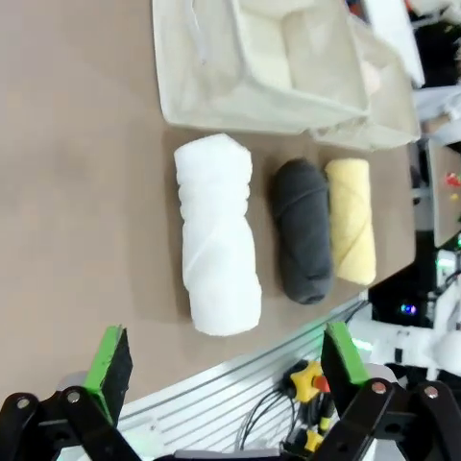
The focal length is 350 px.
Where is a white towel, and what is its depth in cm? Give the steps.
Pixel: (217, 235)
Opposite edges: (211, 137), (226, 335)
Apparent size = √((226 - 211)² + (335 - 137)²) = 199 px
Physical size ≈ 21.2 cm
Depth = focal length × physical size / apparent size = 350 × 21.2 / 199 = 37.3 cm
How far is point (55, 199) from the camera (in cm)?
30.6
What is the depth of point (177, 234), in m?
0.401
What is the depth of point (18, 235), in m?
0.281
